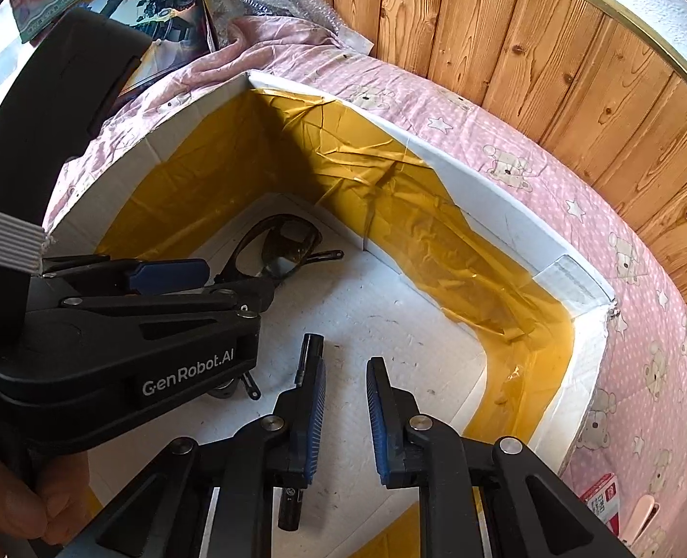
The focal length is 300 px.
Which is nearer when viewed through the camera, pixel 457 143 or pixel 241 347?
pixel 241 347

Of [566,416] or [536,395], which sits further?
[536,395]

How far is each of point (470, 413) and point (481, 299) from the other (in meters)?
0.082

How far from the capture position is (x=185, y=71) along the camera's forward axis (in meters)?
0.303

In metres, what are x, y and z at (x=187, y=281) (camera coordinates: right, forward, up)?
(-0.093, 0.162, -0.001)

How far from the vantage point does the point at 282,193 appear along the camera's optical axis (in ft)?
0.754

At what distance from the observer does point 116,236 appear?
0.137 m

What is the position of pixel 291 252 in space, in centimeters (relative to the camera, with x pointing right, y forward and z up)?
(-3.7, 21.4, 2.0)

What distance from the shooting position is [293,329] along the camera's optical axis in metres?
0.200

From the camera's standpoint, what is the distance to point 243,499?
4.9 centimetres

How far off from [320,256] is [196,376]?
15.0cm

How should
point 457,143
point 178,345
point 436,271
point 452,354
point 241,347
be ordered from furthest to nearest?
point 457,143
point 452,354
point 436,271
point 241,347
point 178,345

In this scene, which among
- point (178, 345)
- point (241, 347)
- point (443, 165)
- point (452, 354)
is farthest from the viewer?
point (452, 354)

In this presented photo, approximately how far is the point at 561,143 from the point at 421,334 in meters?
0.309

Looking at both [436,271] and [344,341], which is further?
[344,341]

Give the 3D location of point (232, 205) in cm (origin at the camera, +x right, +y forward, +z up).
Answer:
(-8.3, 20.9, 5.6)

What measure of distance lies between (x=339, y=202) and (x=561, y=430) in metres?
0.173

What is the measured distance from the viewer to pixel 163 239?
0.565 ft

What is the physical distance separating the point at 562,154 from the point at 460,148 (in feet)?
0.513

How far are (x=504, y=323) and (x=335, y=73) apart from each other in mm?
360

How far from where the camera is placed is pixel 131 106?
0.317 m

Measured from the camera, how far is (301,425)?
0.261 ft

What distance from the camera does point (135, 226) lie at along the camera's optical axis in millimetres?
147
